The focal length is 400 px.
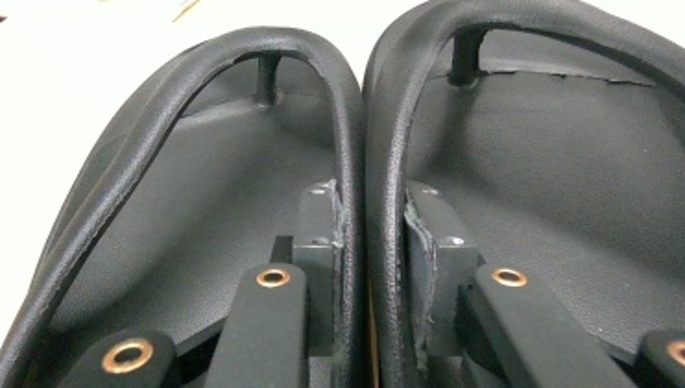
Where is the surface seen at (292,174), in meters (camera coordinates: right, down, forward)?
(-0.024, -0.009, 0.196)

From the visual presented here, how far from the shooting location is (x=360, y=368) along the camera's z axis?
84 millimetres

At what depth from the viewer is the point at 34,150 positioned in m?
0.26

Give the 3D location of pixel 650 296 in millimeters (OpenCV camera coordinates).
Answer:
(105, 35, 138)

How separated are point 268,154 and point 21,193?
0.17 m

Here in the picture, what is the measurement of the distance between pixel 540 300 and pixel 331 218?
0.04m

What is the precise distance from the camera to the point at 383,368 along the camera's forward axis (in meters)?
0.08

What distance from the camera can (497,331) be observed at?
62 millimetres

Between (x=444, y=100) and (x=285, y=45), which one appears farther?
(x=444, y=100)

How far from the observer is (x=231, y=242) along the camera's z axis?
0.18m

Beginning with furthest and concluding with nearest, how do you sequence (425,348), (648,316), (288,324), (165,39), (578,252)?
(165,39)
(578,252)
(648,316)
(425,348)
(288,324)

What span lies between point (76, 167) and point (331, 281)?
23.3 centimetres

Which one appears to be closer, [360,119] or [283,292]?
[283,292]

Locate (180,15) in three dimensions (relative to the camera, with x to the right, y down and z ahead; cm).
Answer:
(-12.3, -13.5, 30.1)

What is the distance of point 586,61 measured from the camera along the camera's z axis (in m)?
0.20

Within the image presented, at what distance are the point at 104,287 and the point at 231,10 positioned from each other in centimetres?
21.5

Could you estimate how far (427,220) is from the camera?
3.42 inches

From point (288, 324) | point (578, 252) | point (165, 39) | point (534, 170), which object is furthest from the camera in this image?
point (165, 39)

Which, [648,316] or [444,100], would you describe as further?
[444,100]

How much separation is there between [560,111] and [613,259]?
76 mm

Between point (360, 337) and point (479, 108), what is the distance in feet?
0.48

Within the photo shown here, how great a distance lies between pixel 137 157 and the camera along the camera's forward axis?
0.471ft

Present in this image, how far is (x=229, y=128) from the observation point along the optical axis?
0.21 metres
